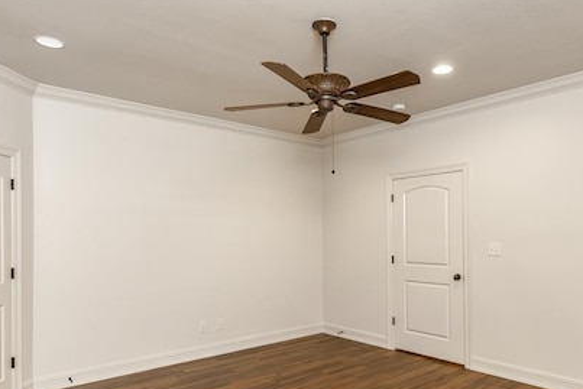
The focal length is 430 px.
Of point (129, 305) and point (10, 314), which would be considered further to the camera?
point (129, 305)

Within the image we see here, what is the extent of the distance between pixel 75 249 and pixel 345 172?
343 centimetres

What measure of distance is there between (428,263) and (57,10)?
4137 mm

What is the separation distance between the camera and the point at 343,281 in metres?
5.95

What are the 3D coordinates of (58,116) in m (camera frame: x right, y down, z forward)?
(-2.20, -0.72, 4.42)

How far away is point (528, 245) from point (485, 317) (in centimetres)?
90

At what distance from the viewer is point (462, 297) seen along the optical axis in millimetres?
4480

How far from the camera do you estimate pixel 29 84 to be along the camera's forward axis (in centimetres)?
418

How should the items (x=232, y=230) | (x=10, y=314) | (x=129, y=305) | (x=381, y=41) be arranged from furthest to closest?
(x=232, y=230) → (x=129, y=305) → (x=10, y=314) → (x=381, y=41)

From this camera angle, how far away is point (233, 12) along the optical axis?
2.86 metres

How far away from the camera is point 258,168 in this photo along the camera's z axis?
19.0 ft

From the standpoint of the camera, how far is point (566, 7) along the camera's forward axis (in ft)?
8.74

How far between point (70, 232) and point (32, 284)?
570 mm

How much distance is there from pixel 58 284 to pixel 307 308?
10.3 ft

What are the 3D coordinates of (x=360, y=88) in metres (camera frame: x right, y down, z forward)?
(0.46, -0.67, 2.80)

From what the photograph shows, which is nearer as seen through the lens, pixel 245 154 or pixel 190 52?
pixel 190 52

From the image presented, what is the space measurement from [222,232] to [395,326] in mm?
2477

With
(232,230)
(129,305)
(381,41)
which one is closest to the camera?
(381,41)

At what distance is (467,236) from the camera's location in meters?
4.50

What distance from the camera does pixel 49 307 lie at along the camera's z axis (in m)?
4.18

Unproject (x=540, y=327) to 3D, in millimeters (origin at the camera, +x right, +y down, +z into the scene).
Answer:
(2384, 1274, 3797)

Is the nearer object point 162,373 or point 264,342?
point 162,373

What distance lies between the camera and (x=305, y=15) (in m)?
2.85
